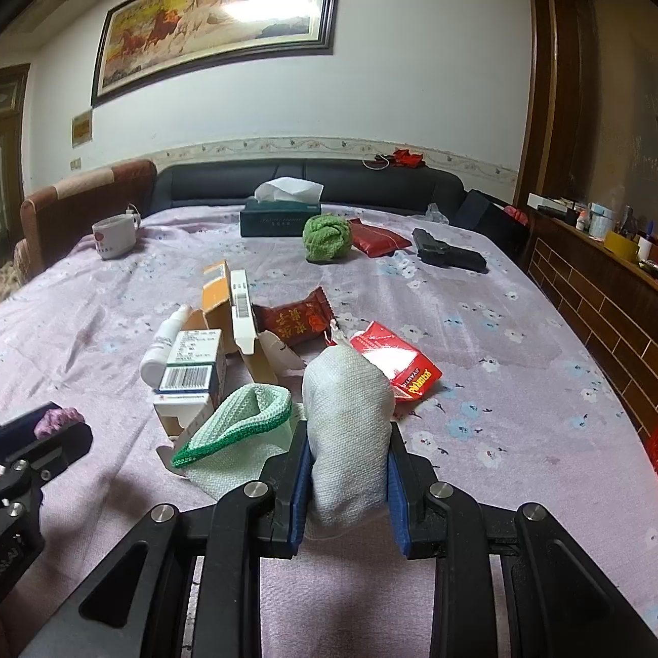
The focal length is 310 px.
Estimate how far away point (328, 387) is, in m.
0.102
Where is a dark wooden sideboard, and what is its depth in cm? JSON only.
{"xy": [601, 304], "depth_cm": 61.5}
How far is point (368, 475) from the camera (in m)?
0.092
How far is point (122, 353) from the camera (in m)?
0.232
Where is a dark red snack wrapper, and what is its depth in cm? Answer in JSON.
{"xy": [303, 321], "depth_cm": 25.3}
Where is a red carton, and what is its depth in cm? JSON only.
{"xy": [410, 373], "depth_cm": 23.0}
